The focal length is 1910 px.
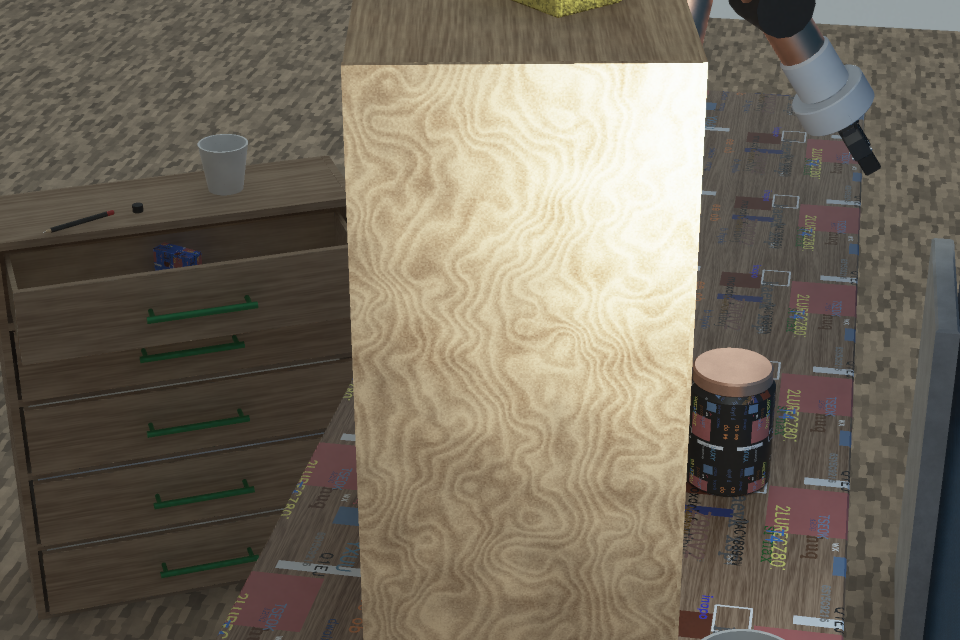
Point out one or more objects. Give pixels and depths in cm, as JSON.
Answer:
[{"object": "jar", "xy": [731, 422], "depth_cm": 182.3}]

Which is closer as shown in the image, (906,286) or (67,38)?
(906,286)

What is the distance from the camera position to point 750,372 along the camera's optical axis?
6.002 ft

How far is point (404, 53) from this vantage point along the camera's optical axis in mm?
1329

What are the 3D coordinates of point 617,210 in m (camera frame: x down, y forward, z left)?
(-0.078, 1.357, -0.098)

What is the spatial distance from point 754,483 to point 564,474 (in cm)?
45.5

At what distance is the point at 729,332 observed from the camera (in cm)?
218.0

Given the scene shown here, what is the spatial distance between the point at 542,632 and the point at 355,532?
34.0 centimetres

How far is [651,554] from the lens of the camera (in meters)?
1.489

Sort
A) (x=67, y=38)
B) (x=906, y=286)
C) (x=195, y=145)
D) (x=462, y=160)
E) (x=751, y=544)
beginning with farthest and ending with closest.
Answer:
(x=67, y=38) > (x=195, y=145) > (x=906, y=286) > (x=751, y=544) > (x=462, y=160)

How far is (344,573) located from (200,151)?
1.376 meters

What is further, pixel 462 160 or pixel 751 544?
pixel 751 544

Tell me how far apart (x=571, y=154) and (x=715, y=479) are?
607 millimetres

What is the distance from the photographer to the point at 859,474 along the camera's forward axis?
3.567 meters

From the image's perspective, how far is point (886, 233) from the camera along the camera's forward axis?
453.8 centimetres

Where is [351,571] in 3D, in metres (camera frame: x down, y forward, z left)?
(0.231, 1.756, 0.118)

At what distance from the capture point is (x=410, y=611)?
151.2 centimetres

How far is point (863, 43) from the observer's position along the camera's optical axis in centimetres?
578.0
